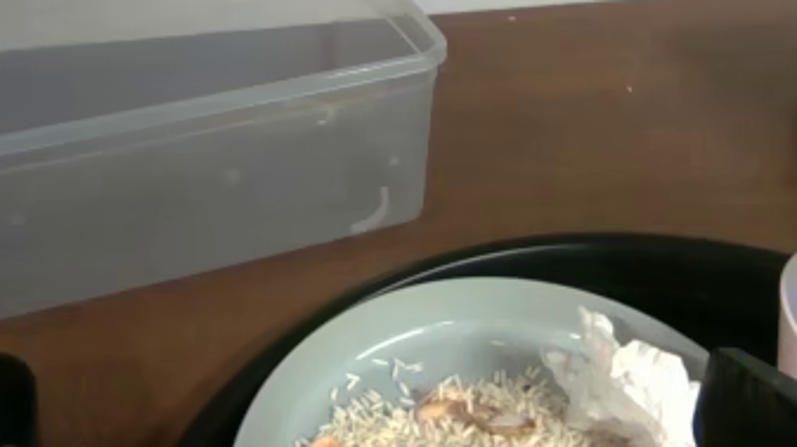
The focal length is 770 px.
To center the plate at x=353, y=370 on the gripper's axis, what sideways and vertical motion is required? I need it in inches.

Right by 0.4 in; down by 5.7 in.

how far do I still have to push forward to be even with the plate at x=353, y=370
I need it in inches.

Approx. 6.1 in.

